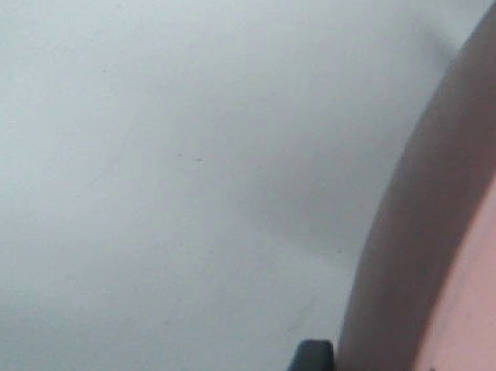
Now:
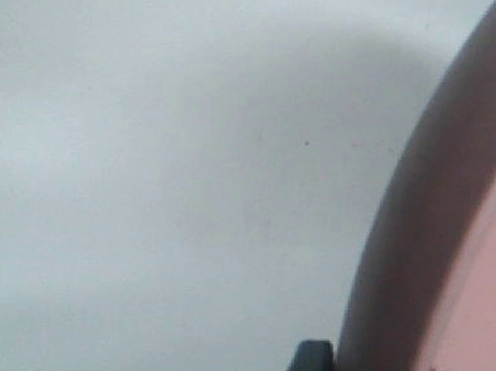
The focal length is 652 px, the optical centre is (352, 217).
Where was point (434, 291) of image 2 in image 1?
moved
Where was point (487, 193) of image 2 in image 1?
moved
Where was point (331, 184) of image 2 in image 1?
out of view
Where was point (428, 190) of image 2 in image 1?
moved
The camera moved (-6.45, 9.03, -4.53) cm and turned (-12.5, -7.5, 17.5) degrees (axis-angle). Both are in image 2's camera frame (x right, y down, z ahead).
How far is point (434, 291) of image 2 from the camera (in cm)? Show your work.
Same point in image 1: it moved, so can't triangulate
Estimated depth ≈ 7.4 cm
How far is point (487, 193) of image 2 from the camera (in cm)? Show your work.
Same point in image 1: it moved, so can't triangulate
Estimated depth ≈ 7.2 cm
